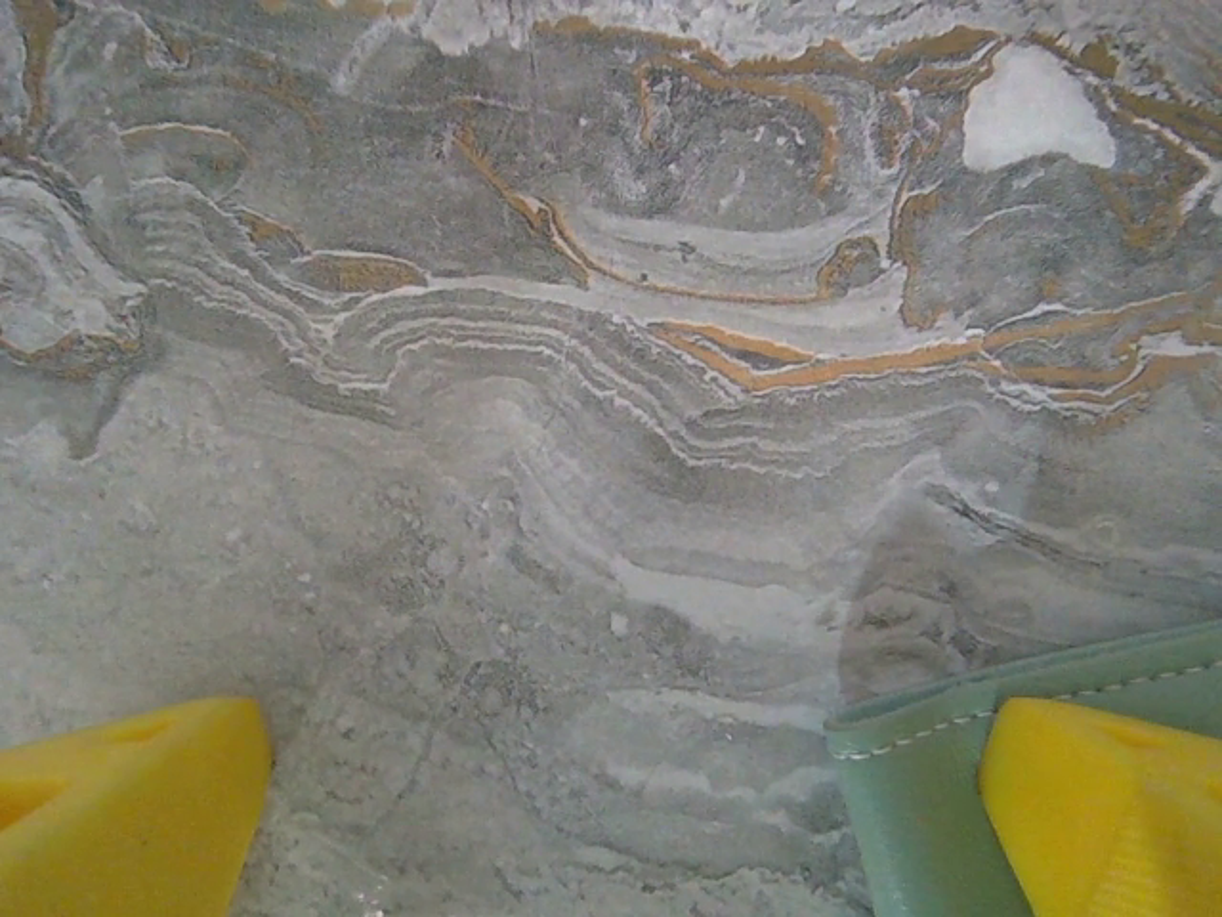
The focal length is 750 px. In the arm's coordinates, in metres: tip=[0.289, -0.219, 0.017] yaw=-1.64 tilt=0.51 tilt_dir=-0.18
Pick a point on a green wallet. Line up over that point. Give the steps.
Green wallet: at (905, 749)
Spot straight below the gripper: (628, 730)
Gap right in the image ≈ 0.034 m
Gap up in the image ≈ -0.001 m
Image right, in the arm's axes = (cos(yaw), sin(yaw)) = (cos(-1.64), sin(-1.64)) = (-0.069, -0.998)
Image up, in the arm's axes = (-sin(yaw), cos(yaw)) = (0.998, -0.069)
Move = gap right · image right + gap up · image up = 0.034 · (-0.069, -0.998) + (-0.001) · (0.998, -0.069) = (-0.003, -0.034) m
Goal = tip + move = (0.289, -0.219) + (-0.003, -0.034) = (0.286, -0.253) m
Length of the move = √((-0.003)² + (-0.034)²) = 0.034 m
Lined up before the move (within 0.02 m)? 0.034 ≥ 0.02, so no
